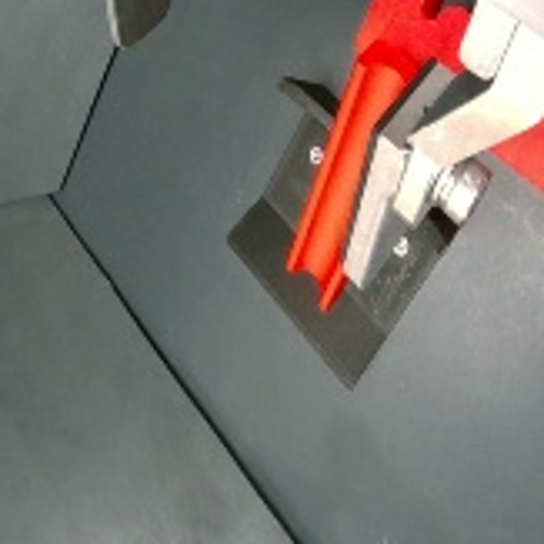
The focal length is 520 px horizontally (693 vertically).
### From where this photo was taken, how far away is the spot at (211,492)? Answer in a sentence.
The spot at (211,492) has a depth from the camera of 432 mm.

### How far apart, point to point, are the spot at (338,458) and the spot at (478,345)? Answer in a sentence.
The estimated distance from the spot at (478,345) to the spot at (338,458) is 123 mm.

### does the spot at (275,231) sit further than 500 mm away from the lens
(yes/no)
no

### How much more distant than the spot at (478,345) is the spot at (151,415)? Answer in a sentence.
Measured from the camera, the spot at (151,415) sits behind the spot at (478,345) by 85 mm.

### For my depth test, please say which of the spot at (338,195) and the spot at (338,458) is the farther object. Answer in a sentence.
From the camera's viewpoint, the farther of the spot at (338,195) and the spot at (338,458) is the spot at (338,458).

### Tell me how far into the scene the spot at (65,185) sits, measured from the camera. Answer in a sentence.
The depth of the spot at (65,185) is 496 mm.

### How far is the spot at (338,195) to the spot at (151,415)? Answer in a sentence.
The real-world distance between the spot at (338,195) and the spot at (151,415) is approximately 229 mm.

